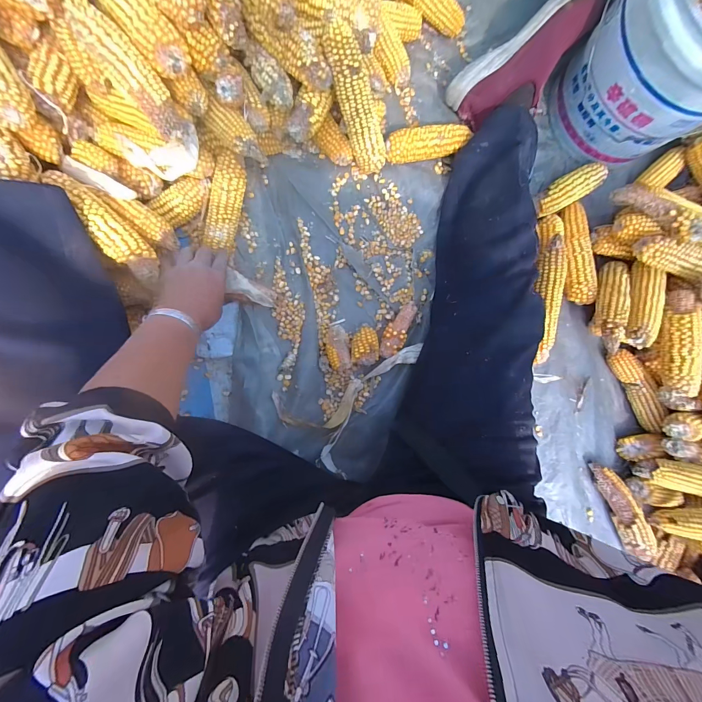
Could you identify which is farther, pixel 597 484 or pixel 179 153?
pixel 597 484

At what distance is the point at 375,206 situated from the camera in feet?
1.89

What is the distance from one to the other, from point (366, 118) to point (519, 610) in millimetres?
587

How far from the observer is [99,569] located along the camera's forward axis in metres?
0.16

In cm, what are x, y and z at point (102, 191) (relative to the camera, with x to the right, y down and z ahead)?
(-33.2, -21.3, 43.3)

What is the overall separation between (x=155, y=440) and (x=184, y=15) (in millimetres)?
477

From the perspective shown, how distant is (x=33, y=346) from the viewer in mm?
312

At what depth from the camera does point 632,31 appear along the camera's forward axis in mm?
436

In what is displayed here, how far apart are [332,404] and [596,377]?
1.697 ft

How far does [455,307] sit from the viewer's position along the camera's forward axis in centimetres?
49.8

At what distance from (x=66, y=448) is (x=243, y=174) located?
44.9 cm

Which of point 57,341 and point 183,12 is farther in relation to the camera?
point 183,12

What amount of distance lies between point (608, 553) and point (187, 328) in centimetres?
46.1

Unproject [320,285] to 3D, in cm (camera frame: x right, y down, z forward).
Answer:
(-5.3, -11.4, 56.5)

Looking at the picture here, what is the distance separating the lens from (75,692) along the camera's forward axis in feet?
0.41

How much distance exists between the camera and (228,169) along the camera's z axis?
487mm

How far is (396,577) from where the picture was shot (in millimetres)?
253

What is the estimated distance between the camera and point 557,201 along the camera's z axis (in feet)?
1.89

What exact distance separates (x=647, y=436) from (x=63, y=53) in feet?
3.59

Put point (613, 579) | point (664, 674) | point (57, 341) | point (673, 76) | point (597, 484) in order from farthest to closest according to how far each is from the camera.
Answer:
1. point (597, 484)
2. point (673, 76)
3. point (57, 341)
4. point (613, 579)
5. point (664, 674)

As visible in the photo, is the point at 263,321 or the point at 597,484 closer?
the point at 263,321

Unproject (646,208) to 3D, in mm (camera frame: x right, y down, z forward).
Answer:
(482, -233, 531)

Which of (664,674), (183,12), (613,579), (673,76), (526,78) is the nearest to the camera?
(664,674)
